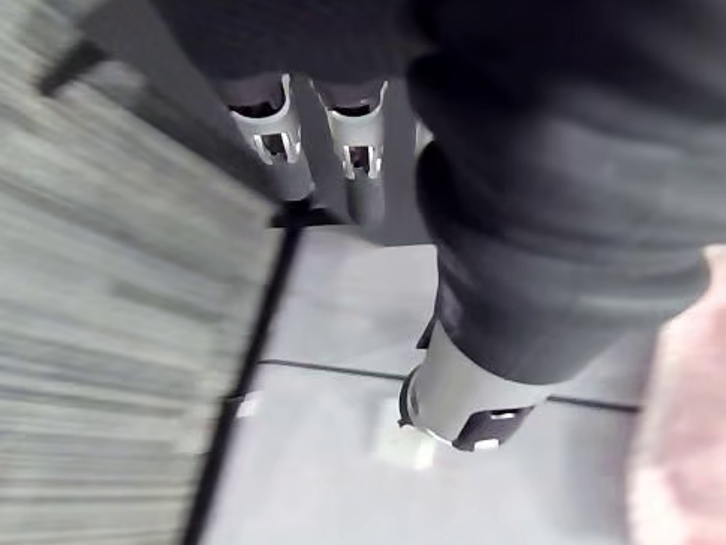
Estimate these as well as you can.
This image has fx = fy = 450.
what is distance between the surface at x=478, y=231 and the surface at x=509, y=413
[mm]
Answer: Approximately 101 mm.
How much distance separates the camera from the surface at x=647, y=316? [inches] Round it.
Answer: Approximately 4 in.
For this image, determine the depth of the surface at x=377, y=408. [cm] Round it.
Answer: Approximately 69 cm.
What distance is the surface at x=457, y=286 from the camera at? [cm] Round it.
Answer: Approximately 10 cm.
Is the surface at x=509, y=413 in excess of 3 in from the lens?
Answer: Yes.
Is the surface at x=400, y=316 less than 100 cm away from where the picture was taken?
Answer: Yes.
